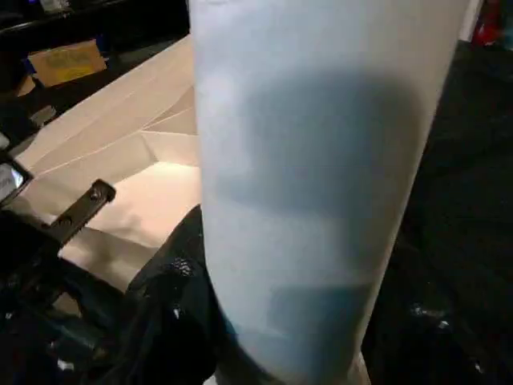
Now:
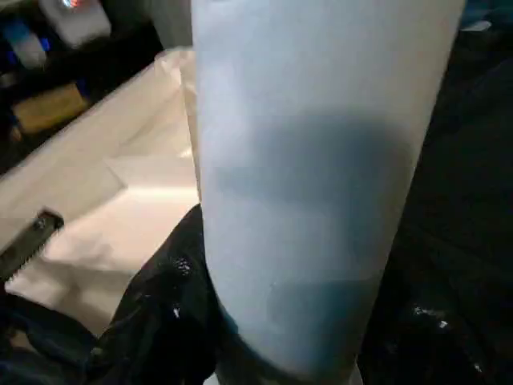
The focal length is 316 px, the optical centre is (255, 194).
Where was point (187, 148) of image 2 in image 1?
hidden
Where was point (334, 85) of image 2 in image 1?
out of view
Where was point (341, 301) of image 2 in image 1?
on the gripper
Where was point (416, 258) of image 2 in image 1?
on the gripper
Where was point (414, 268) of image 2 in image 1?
on the gripper
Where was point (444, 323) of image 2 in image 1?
on the gripper
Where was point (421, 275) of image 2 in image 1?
on the gripper
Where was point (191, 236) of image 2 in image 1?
on the gripper
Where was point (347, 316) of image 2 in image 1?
on the gripper
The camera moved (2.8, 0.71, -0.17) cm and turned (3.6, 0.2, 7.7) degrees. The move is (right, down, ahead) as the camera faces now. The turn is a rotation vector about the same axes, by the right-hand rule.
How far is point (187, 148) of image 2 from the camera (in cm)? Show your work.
In image 1: hidden, so can't triangulate
Depth by eye ≈ 32.6 cm
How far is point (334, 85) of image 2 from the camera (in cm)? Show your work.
In image 1: out of view, so can't triangulate
Depth by eye ≈ 4.1 cm
